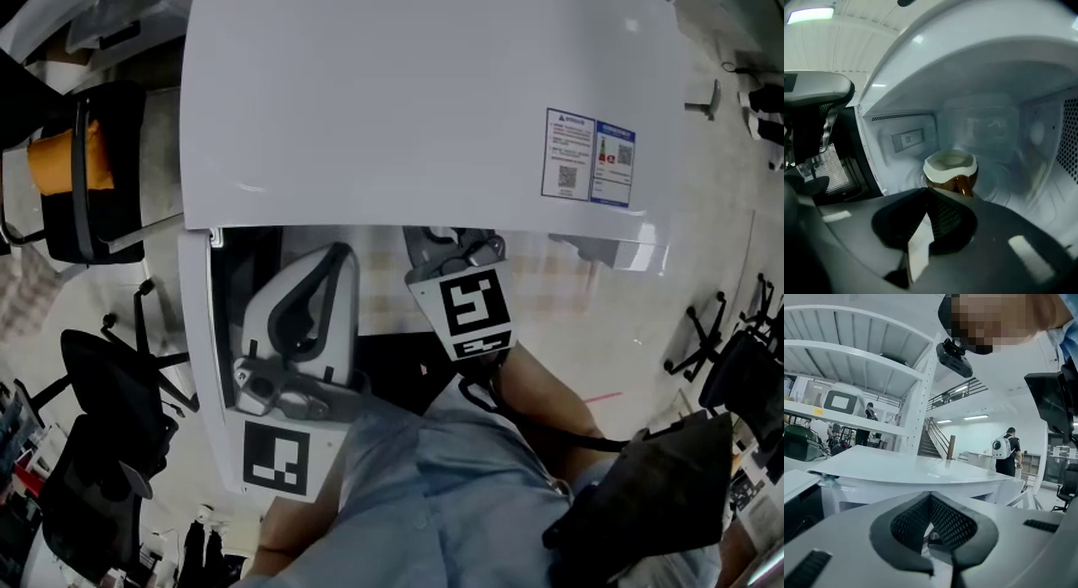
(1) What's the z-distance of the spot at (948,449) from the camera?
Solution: 4.14 metres
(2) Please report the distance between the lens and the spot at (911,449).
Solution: 0.67 metres
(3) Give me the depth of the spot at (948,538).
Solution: 0.07 metres
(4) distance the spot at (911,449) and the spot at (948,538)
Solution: 0.62 metres
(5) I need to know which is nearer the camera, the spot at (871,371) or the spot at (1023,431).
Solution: the spot at (871,371)
